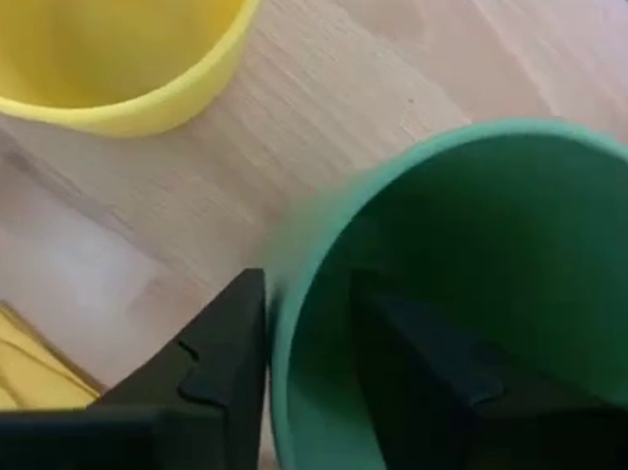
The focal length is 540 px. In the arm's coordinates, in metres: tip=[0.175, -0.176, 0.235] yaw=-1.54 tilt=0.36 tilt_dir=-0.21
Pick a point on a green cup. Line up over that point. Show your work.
Green cup: at (521, 285)
Going straight down, the gripper lands at: (274, 244)
Error right in the picture ≈ 0.066 m
Error up in the picture ≈ -0.006 m
Picture right, in the arm's axes = (cos(yaw), sin(yaw)) = (cos(-1.54), sin(-1.54)) = (0.031, -1.000)
Picture up, in the arm's axes = (-sin(yaw), cos(yaw)) = (1.000, 0.031)
Move = error right × picture right + error up × picture up = 0.066 × (0.031, -1.000) + (-0.006) × (1.000, 0.031) = (-0.004, -0.066) m
New position = tip + move = (0.175, -0.176) + (-0.004, -0.066) = (0.171, -0.242) m
Length of the move = √((-0.004)² + (-0.066)²) = 0.066 m
Already lined up (within 0.02 m)? 0.066 ≥ 0.02, so no
